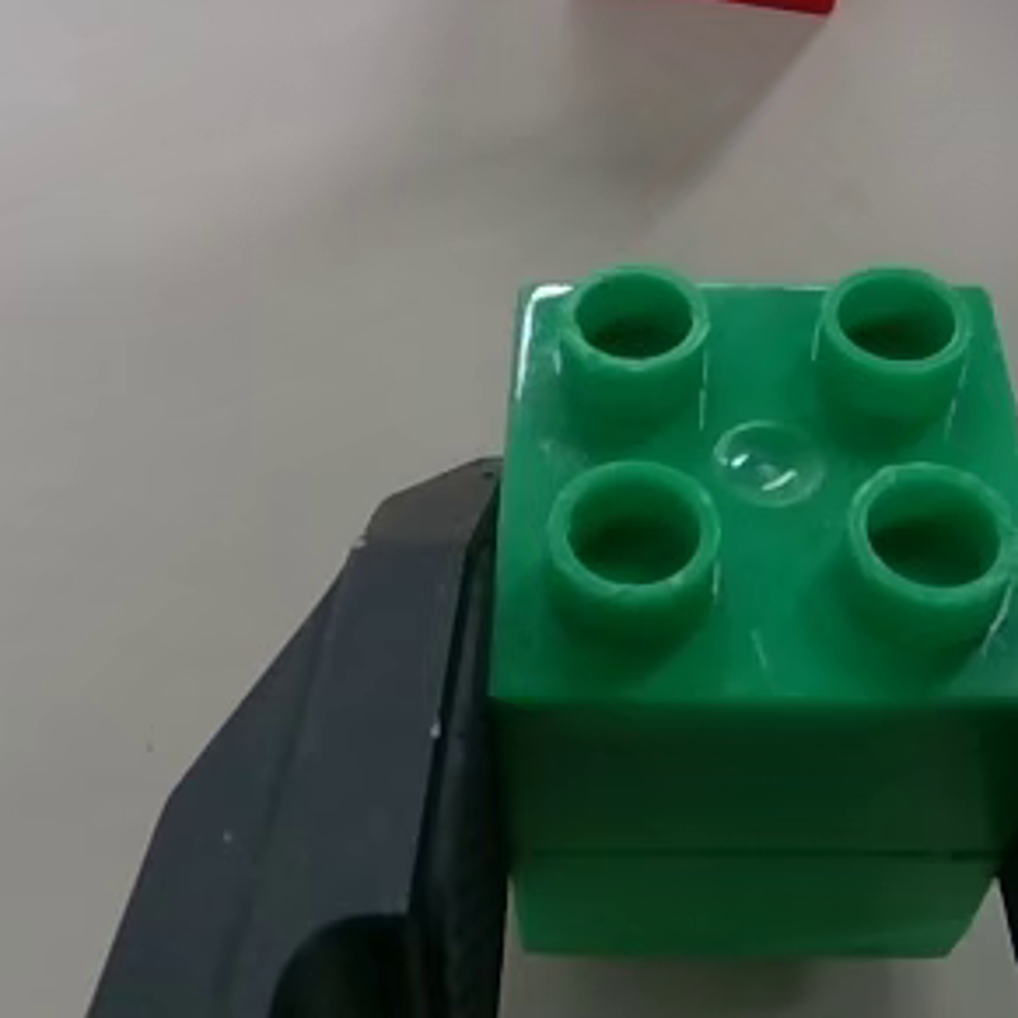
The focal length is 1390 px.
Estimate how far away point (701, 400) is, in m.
0.08
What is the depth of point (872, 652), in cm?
7.0
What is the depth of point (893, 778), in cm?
7.4
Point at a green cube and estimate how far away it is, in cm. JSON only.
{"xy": [778, 645], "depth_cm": 7.0}
